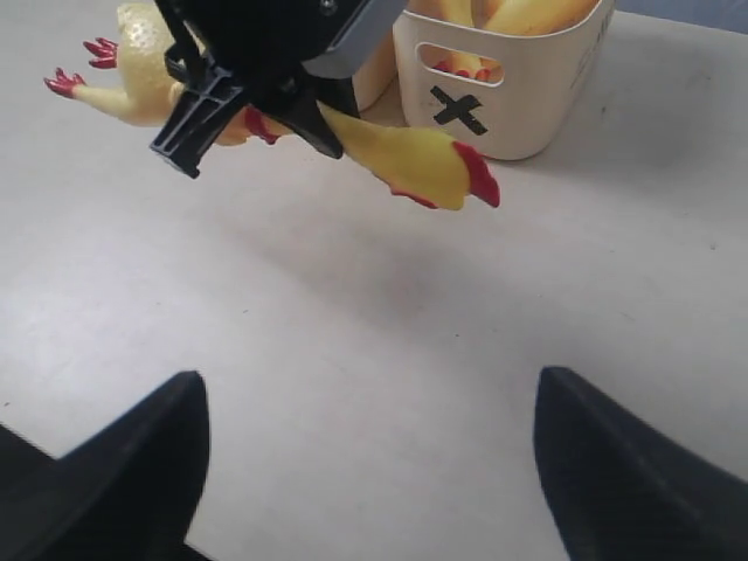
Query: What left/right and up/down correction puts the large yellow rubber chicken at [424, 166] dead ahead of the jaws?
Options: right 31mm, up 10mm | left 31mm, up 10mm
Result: right 31mm, up 10mm
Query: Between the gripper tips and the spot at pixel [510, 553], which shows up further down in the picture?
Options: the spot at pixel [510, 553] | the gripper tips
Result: the spot at pixel [510, 553]
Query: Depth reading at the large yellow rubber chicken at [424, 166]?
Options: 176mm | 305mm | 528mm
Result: 305mm
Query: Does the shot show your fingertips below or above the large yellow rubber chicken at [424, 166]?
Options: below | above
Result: below
